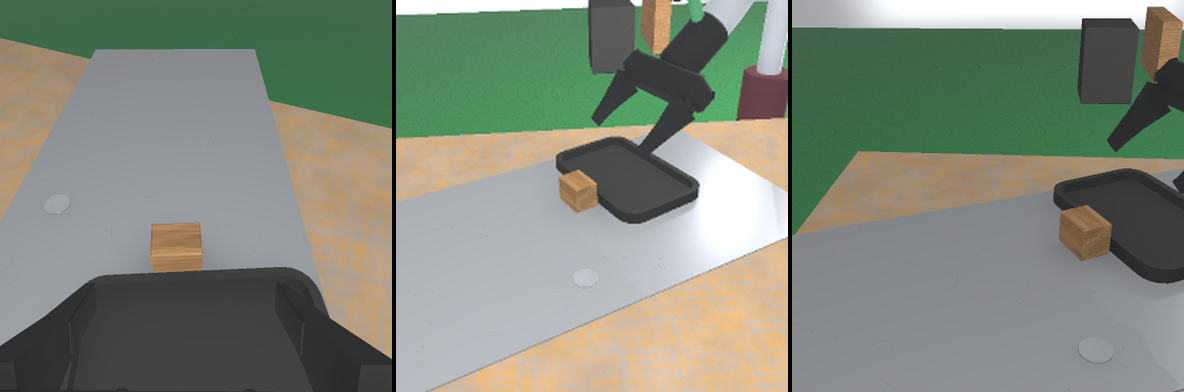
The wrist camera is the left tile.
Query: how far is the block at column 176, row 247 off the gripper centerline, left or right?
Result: 0.6 centimeters left.
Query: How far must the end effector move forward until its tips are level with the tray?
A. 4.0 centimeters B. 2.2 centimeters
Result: A
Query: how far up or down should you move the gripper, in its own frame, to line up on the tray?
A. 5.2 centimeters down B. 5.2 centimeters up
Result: A
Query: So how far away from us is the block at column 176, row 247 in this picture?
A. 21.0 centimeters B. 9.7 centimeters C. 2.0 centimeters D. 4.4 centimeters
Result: A
